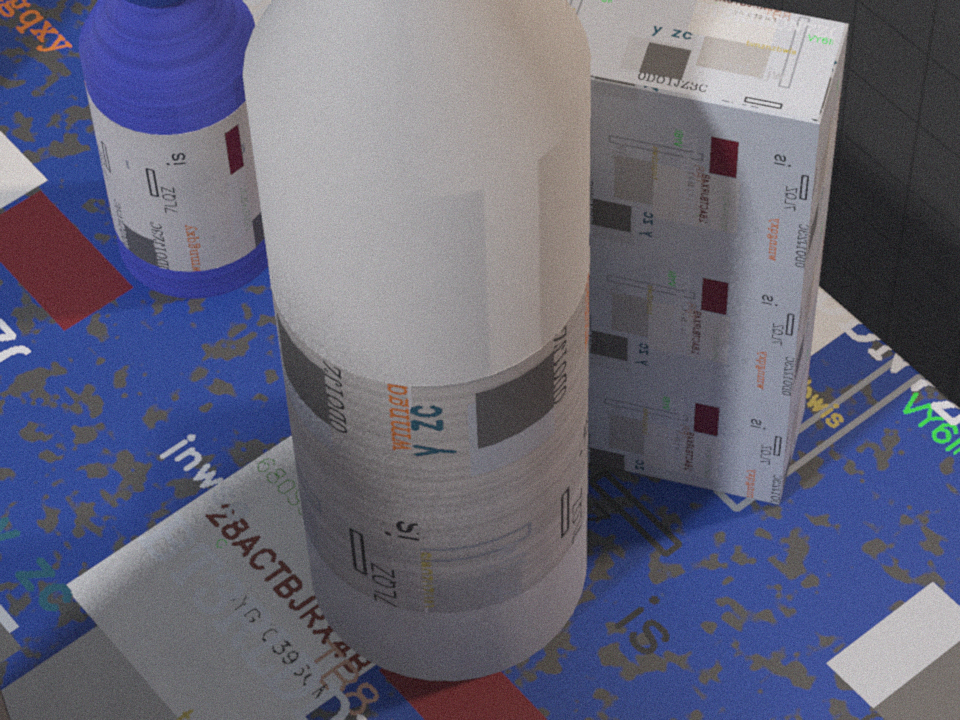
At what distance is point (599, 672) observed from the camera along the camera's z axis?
0.876 metres

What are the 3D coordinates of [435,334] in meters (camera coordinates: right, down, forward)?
(-0.012, -0.007, 0.733)

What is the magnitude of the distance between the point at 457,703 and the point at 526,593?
0.153 feet

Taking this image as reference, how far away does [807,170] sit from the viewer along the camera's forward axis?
779 millimetres

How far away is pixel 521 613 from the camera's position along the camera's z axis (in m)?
0.857

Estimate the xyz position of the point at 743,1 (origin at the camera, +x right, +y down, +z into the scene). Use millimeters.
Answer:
(128, -175, 1381)

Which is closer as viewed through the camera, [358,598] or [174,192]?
[358,598]

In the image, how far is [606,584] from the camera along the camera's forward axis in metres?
0.895

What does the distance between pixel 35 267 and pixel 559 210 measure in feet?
1.017

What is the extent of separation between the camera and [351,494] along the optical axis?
2.644 ft

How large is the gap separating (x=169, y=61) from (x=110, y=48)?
2.0cm

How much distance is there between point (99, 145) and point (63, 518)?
4.83 inches

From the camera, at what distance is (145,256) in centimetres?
95.6

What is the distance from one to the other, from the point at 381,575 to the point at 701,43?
18.3cm

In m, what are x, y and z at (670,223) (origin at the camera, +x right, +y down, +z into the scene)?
(0.055, -0.039, 0.814)

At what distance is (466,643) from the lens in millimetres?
859

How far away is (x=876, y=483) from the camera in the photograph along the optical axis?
91.5 centimetres

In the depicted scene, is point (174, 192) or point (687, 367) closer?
point (687, 367)

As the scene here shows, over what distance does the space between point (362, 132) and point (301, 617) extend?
0.249 meters

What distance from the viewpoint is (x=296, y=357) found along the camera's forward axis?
773 millimetres
